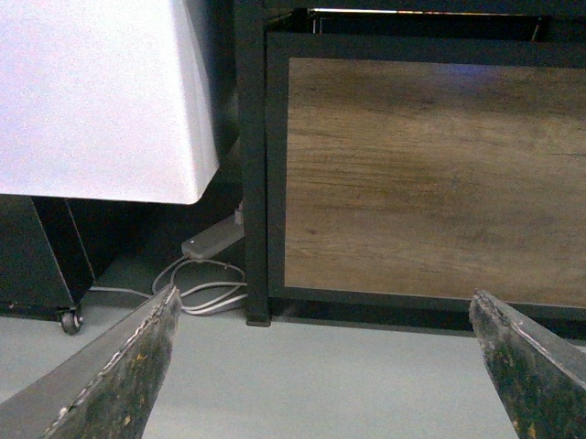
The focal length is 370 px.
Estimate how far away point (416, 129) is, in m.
0.51
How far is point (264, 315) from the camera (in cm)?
77.1
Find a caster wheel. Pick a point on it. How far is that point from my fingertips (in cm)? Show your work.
Where the fingertips would meet: pixel (324, 300), depth: about 10.2 cm
Caster wheel: pixel (70, 319), depth: about 75.2 cm
Forward = object depth - fingertip depth = 75.2 - 10.2 = 65.0 cm
Right of the fingertips: about -47.1 cm
Down from the fingertips: about 17.9 cm
Distance = sqrt(forward^2 + right^2 + down^2) = sqrt(65.0^2 + (-47.1)^2 + 17.9^2) = 82.2 cm
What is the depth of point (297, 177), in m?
0.57
